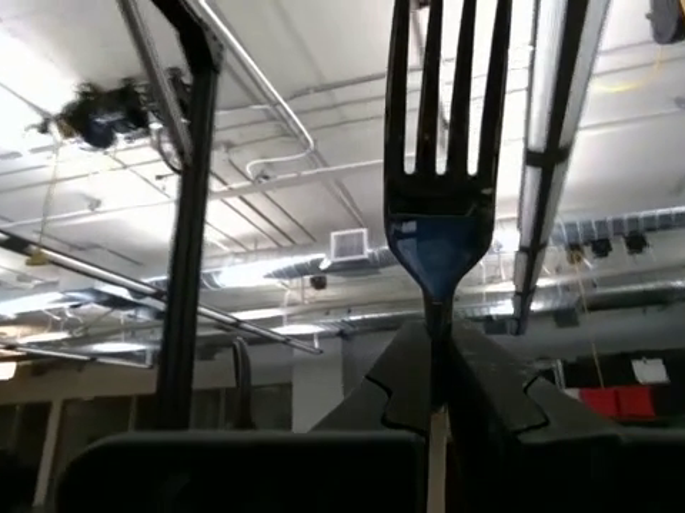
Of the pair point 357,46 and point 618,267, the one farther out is point 618,267.
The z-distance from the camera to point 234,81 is 2.40 metres.
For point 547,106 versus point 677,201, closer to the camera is point 547,106.
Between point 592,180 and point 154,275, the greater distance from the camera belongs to point 154,275.
